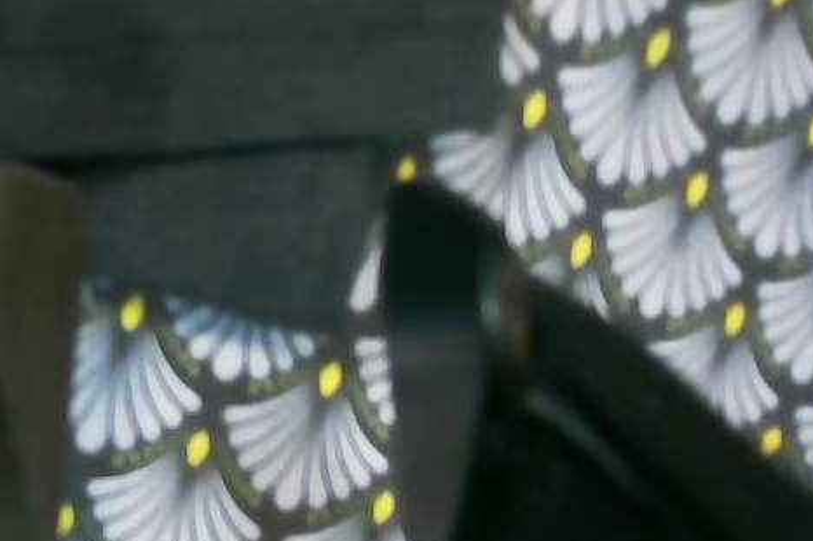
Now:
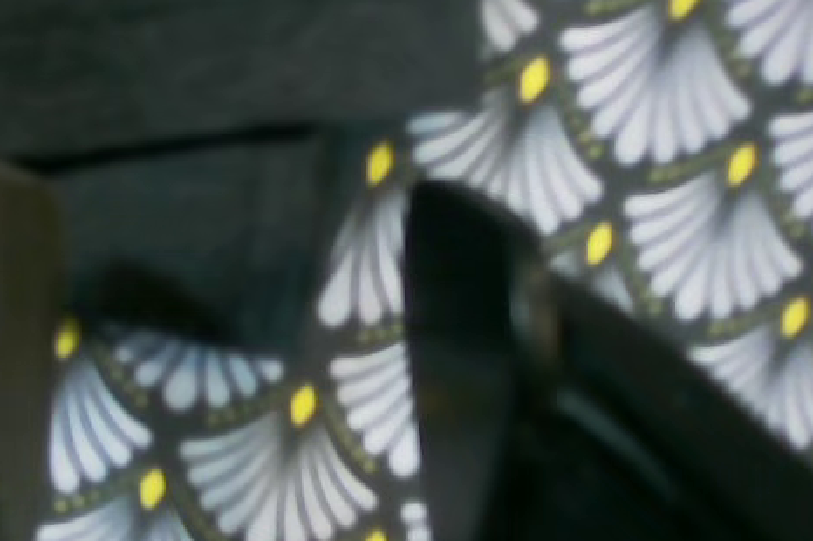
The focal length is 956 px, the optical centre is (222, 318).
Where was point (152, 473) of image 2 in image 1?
[199, 434]
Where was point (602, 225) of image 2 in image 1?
[584, 235]
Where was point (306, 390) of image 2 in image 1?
[333, 365]
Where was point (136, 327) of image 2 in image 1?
[196, 304]
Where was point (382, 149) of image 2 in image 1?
[409, 160]
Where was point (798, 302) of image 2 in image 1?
[738, 307]
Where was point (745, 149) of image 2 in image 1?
[701, 176]
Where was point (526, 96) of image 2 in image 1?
[528, 123]
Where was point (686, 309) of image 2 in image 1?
[649, 309]
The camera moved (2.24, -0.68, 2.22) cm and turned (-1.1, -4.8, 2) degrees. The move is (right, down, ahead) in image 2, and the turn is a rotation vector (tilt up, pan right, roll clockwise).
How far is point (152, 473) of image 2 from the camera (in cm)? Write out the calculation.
In image 1: (199, 434)
Lens distortion: small
Corrected for the turn = (199, 434) rotated by (1.1, 4.8, -2) degrees = (283, 415)
Shift in x = 283 - 152 = 131 px
Pixels from centre = 283 - 222 = 61 px
Depth = (focal length * move right - pixels from centre * move ahead) / shift = (956 * 2.24 - 61 * 2.22) / 131 = (2141.44 - 135.42) / 131 = 2006.02 / 131 = 15.3 cm
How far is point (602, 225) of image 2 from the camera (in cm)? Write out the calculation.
In image 1: (584, 235)
Lens distortion: small
Corrected for the turn = (584, 235) rotated by (1.1, 4.8, -2) degrees = (676, 199)
Shift in x = 676 - 602 = 74 px
Pixels from centre = 676 - 222 = 454 px
Depth = (focal length * move right - pixels from centre * move ahead) / shift = (956 * 2.24 - 454 * 2.22) / 74 = (2141.44 - 1007.88) / 74 = 1133.56 / 74 = 15.3 cm
